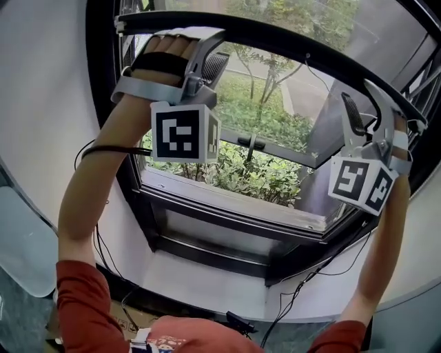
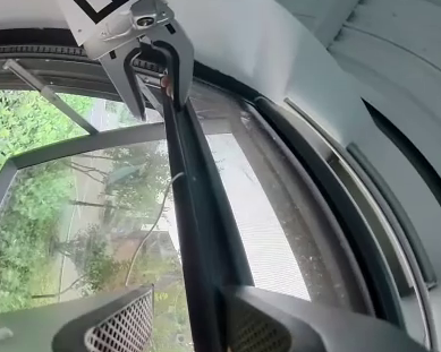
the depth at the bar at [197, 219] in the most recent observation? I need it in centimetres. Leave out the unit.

12.3

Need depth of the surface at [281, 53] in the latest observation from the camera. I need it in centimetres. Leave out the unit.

44.2

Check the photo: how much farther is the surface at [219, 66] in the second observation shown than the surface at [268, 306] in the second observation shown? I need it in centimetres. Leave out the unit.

36.3

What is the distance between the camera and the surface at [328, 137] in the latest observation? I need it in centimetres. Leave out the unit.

42.9

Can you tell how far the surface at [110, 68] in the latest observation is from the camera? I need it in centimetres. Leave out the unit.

16.3

